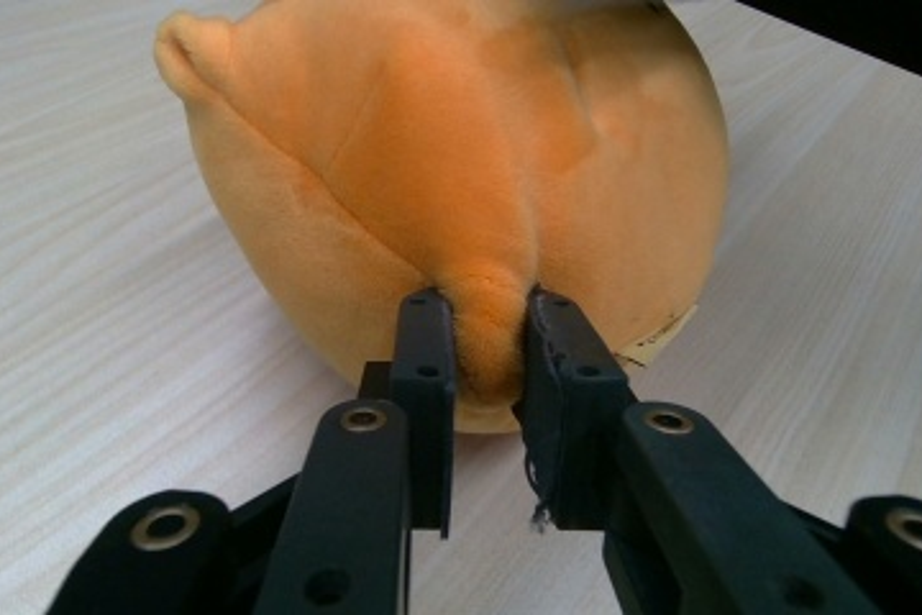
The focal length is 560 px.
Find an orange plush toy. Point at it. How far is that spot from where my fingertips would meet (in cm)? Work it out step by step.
Where the fingertips would meet: pixel (485, 344), depth: about 11.4 cm
Orange plush toy: pixel (462, 147), depth: about 9.3 cm
Forward = object depth - fingertip depth = 9.3 - 11.4 = -2.1 cm
Right of the fingertips: about -0.6 cm
Down from the fingertips: about -3.4 cm
Straight-line distance = sqrt(forward^2 + right^2 + down^2) = sqrt((-2.1)^2 + (-0.6)^2 + (-3.4)^2) = 4.0 cm
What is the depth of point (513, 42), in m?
0.097
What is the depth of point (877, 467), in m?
0.172
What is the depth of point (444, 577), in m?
0.141
